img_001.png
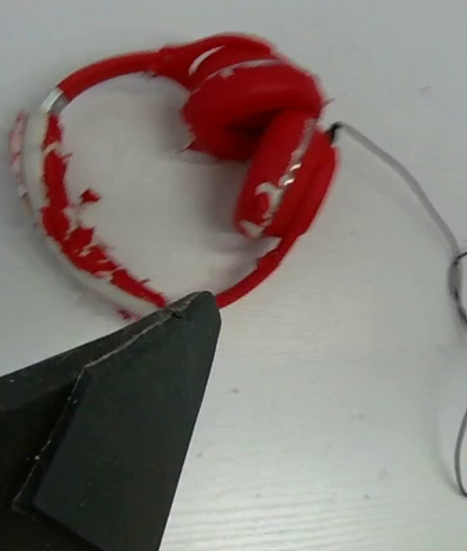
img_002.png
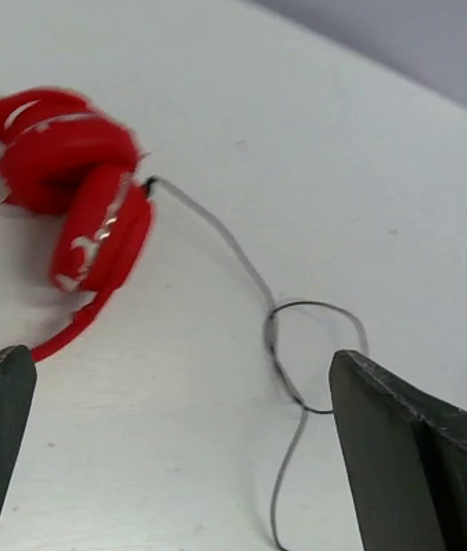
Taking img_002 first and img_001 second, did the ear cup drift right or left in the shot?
right
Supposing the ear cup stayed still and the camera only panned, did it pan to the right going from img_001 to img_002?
yes
